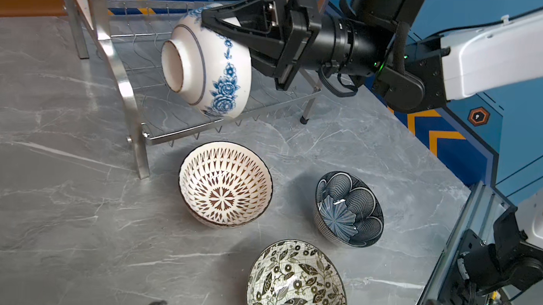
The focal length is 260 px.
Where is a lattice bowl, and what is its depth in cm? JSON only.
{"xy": [224, 175], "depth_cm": 36.8}
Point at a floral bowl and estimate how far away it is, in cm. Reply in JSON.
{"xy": [297, 304], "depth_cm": 31.8}
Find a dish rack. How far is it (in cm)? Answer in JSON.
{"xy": [129, 34], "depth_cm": 48.0}
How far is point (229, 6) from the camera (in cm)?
25.9
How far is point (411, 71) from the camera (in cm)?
28.5
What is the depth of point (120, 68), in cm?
25.4
